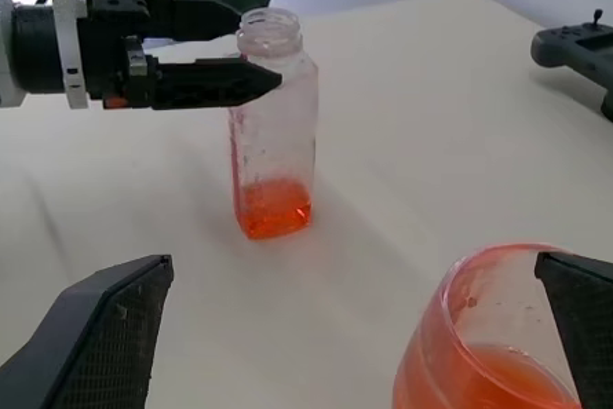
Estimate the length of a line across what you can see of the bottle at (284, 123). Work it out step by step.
Actual size ≈ 5.7 cm
Edges: (229, 123), (316, 123)
Apparent size = 316 - 229 = 87 px
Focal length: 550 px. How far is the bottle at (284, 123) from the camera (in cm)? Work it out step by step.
Distance = focal length × actual size / apparent size = 550 × 5.7 / 87 = 36.0 cm
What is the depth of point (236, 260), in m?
0.396
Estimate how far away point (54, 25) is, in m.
0.302
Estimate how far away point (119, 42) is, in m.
0.312
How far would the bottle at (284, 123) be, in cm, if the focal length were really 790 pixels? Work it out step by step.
Distance = focal length × actual size / apparent size = 790 × 5.7 / 87 = 51.8 cm
